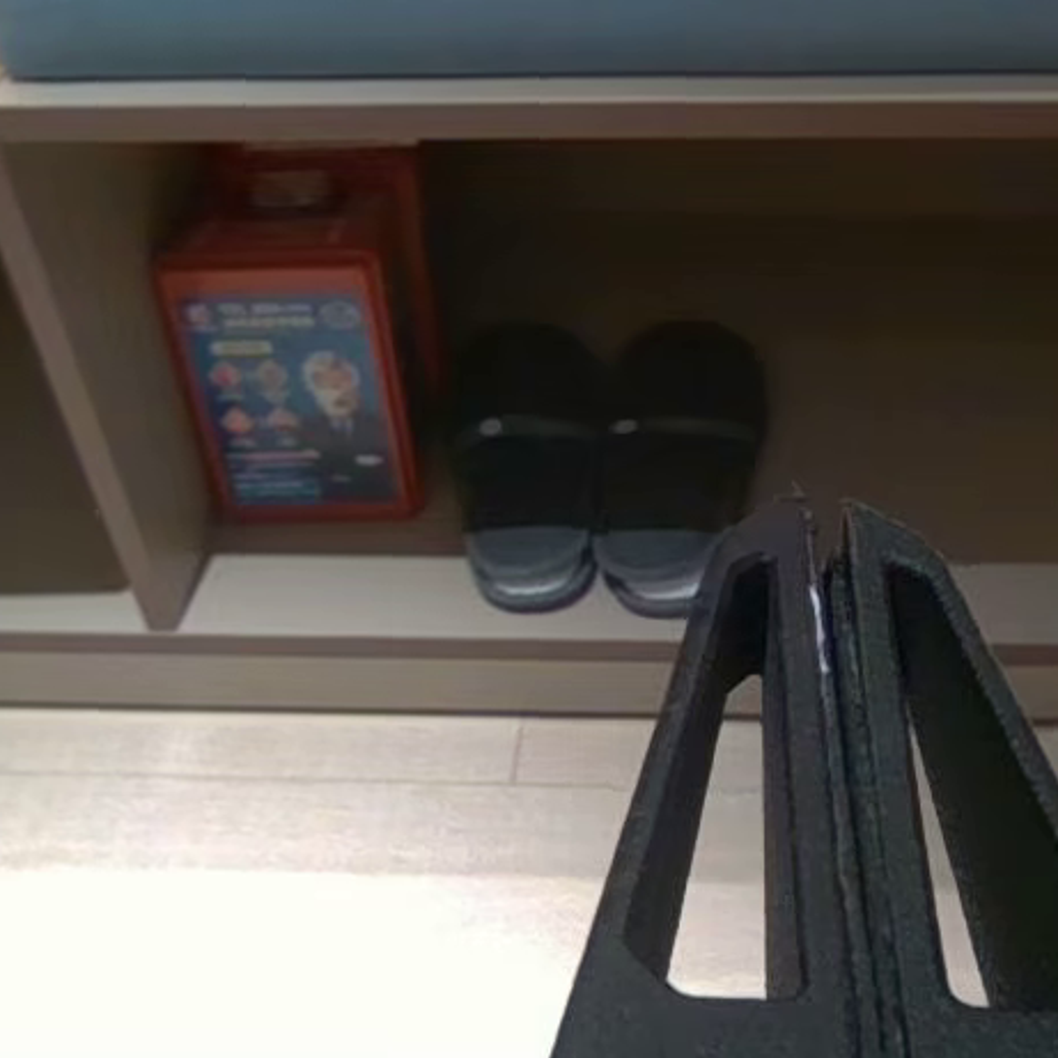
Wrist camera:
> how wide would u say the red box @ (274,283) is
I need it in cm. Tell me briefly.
Edge to edge, the red box @ (274,283) spans 13.4 centimetres.
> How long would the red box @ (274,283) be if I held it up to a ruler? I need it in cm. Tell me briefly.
The estimated length of the red box @ (274,283) is 19.6 centimetres.
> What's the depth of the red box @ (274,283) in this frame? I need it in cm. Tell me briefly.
The depth at the red box @ (274,283) is 88.3 centimetres.
